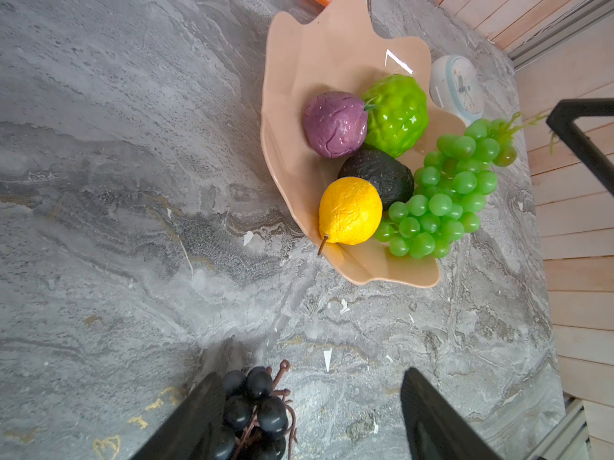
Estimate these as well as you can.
**A stop to keep the dark bumpy avocado from being dragged toward the gripper should go on which side of the dark bumpy avocado, left or right, in the camera's view? Answer in JSON.**
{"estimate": "left"}

**In the camera's view, shifting the gripper which way, right or left, would widen the sideways gap to the dark bumpy avocado? Answer in JSON.**
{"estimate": "left"}

